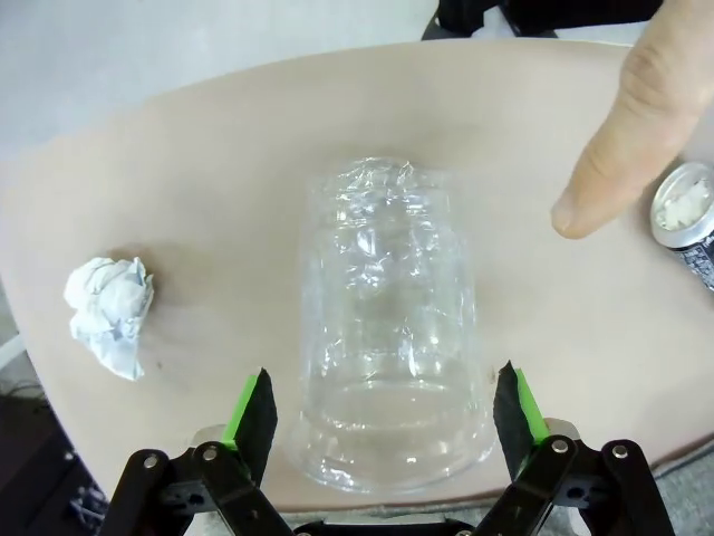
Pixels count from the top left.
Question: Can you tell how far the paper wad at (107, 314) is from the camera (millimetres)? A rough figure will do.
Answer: 162 millimetres

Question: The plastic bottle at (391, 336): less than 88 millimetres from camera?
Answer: Nope

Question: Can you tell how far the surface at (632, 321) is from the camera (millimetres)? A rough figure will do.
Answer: 194 millimetres

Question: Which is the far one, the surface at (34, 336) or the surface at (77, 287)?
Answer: The surface at (34, 336)

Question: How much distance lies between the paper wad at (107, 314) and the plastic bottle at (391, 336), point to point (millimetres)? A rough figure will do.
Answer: 137 millimetres

